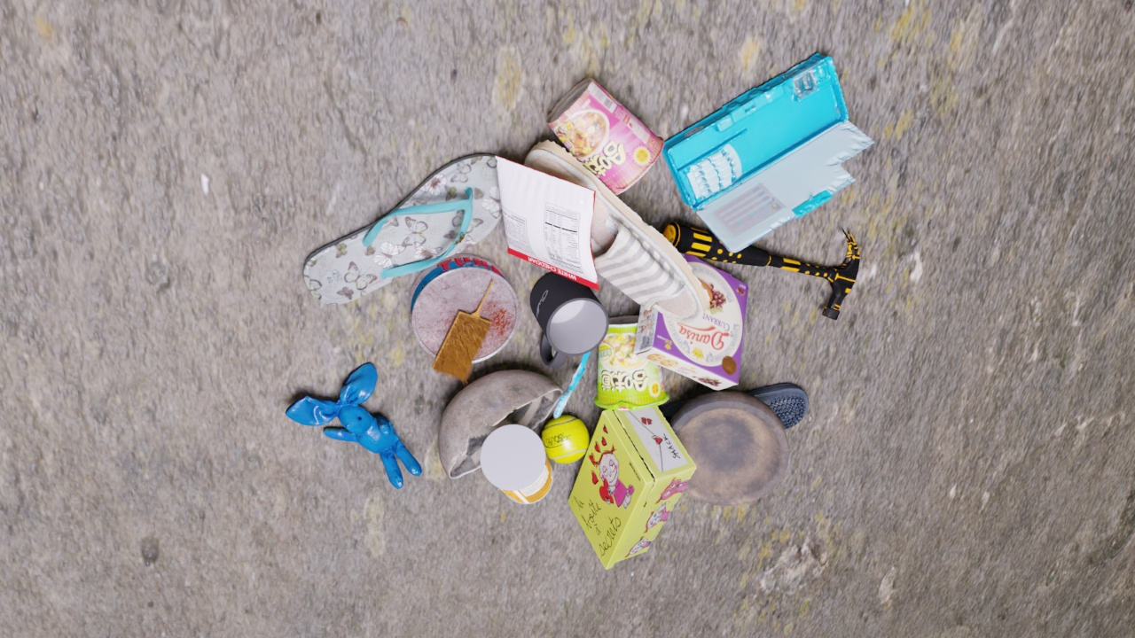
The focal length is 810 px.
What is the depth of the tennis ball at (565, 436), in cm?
110.8
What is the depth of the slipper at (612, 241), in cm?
93.0
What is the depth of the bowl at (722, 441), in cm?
108.9
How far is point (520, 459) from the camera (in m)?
0.987
